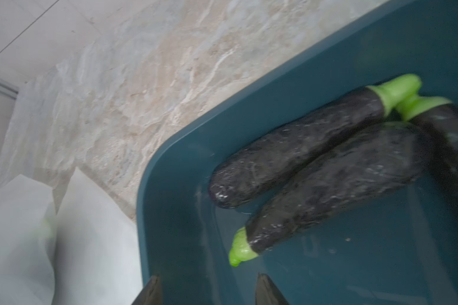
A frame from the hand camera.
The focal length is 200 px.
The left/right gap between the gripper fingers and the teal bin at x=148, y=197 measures 50 mm to the left.
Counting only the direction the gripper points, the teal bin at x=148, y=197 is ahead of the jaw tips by 74 mm.
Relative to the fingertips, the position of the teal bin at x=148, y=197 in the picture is higher.
